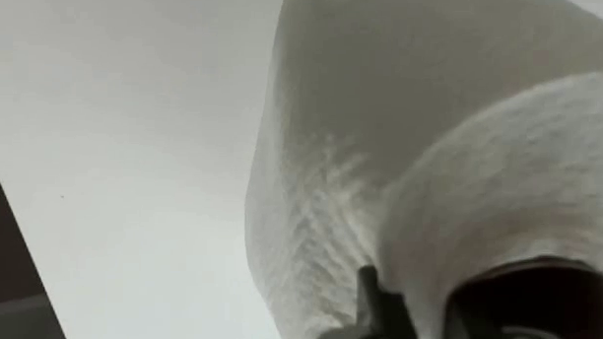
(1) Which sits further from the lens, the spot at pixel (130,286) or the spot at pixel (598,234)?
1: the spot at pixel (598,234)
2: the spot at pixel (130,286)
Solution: 2
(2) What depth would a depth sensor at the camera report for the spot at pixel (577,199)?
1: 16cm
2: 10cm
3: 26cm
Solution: 1
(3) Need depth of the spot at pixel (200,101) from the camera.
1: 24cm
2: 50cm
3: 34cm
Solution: 2
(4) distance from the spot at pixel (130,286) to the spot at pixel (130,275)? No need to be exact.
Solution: 1cm.
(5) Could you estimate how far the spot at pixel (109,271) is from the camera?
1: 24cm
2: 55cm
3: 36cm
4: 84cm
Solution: 2
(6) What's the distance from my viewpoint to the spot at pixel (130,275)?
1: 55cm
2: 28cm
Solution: 1
